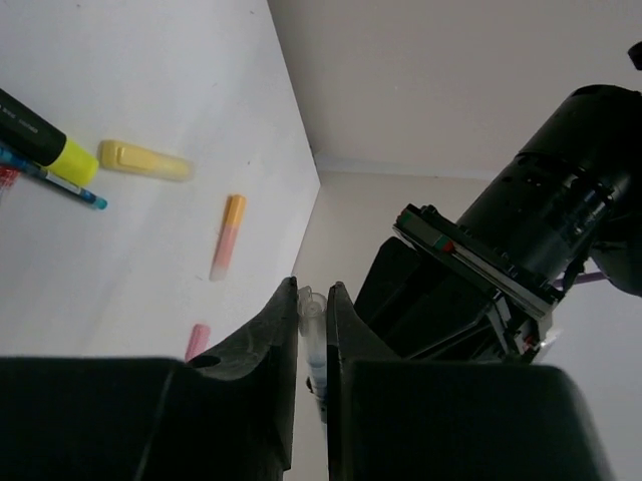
**Does the spot at (162, 29) or the spot at (217, 244) sit farther from the camera?**
the spot at (217, 244)

**Is distance camera to the spot at (253, 271) smaller than 11 inches?**
no

**How far is the spot at (606, 352) to the spot at (253, 271), in inches? No need to be exact. Don't use digits.**
twenty-four inches

**depth of the spot at (97, 137)
Use inches. No need to be exact. Don't use digits.**
twelve inches

**Who's farther from the camera here, the spot at (274, 433) or the spot at (606, 352)?**
the spot at (606, 352)

**What's the camera depth reading for the spot at (575, 276), in inches? No need to be exact. Don't use digits.**
nine inches

